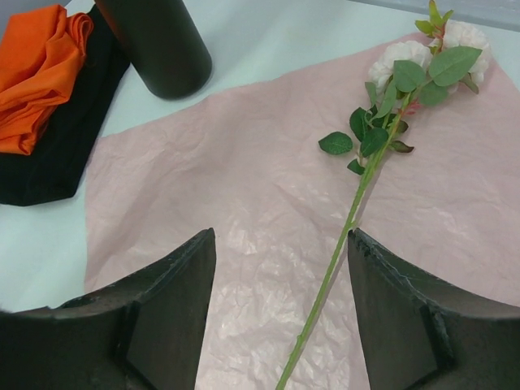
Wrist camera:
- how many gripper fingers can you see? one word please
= two
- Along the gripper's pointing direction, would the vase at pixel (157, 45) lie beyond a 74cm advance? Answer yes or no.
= no
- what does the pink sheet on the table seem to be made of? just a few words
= thin, crinkly tissue paper
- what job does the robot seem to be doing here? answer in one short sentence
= it looks like it's about to pick up a flower stem, maybe to wrap it or arrange it.
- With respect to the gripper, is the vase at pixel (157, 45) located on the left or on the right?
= left
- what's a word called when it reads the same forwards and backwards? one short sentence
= it's called a palindrome.
